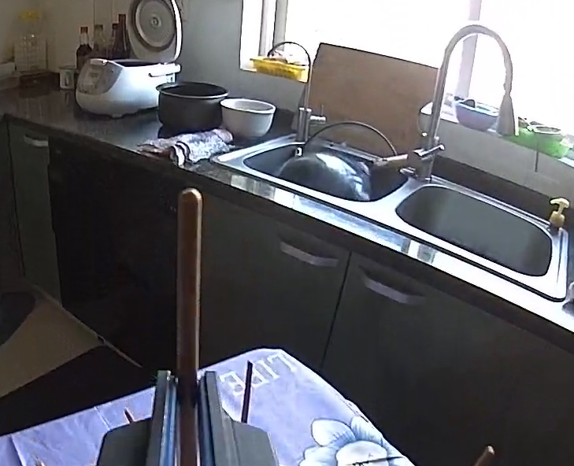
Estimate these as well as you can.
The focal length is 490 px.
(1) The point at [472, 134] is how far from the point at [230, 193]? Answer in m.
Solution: approximately 0.70 m
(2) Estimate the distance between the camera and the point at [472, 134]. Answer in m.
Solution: approximately 1.25 m
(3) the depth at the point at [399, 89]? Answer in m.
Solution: approximately 1.31 m
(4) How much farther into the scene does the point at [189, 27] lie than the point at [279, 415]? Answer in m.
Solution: approximately 1.06 m
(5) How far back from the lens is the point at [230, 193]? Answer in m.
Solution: approximately 1.01 m
